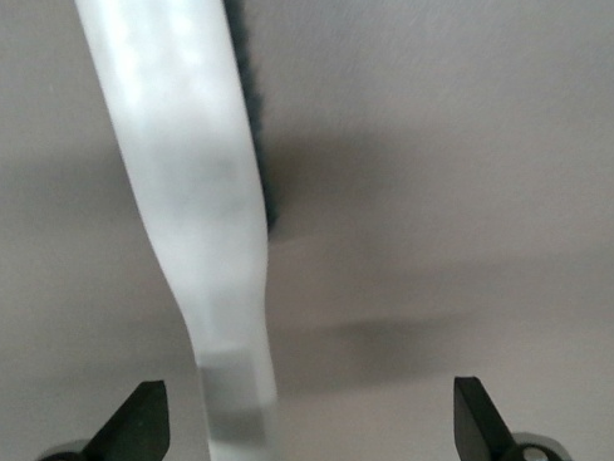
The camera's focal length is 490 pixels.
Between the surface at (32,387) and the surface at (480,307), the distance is 20.4cm.
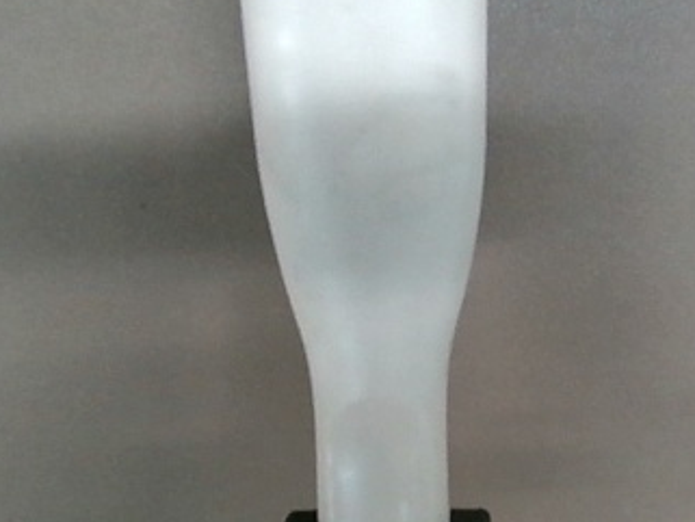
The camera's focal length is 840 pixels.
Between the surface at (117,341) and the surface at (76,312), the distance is 1.1cm.
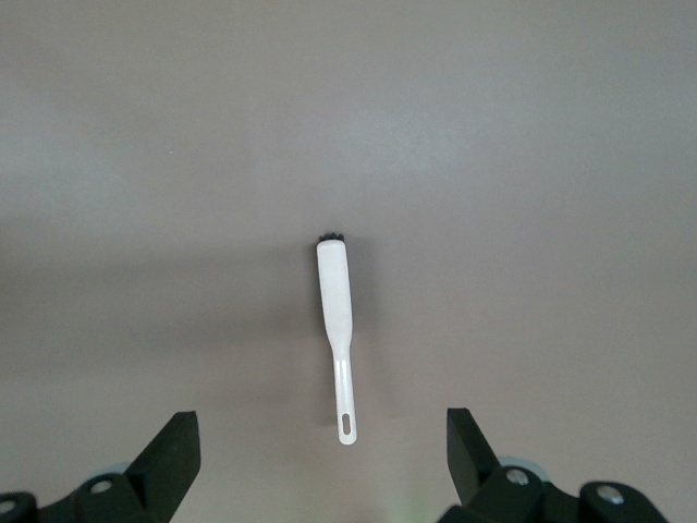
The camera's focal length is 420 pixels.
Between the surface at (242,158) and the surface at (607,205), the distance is 51.7cm.
